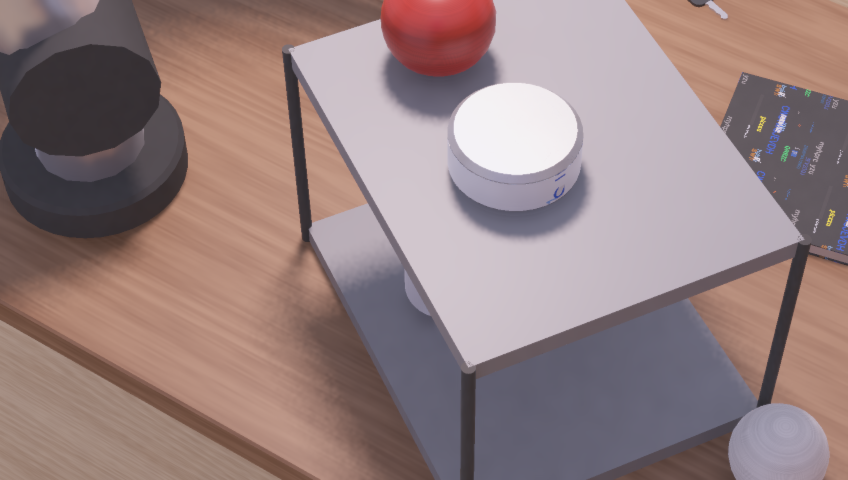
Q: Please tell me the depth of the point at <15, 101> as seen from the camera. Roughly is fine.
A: 4 ft
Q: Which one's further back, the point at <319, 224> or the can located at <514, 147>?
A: the point at <319, 224>
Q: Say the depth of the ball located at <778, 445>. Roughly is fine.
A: 4 ft
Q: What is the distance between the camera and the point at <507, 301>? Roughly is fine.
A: 3 ft
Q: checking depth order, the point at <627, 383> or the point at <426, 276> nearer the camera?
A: the point at <426, 276>
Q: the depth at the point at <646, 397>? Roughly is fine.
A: 4 ft
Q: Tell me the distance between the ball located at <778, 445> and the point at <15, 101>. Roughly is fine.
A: 2 ft
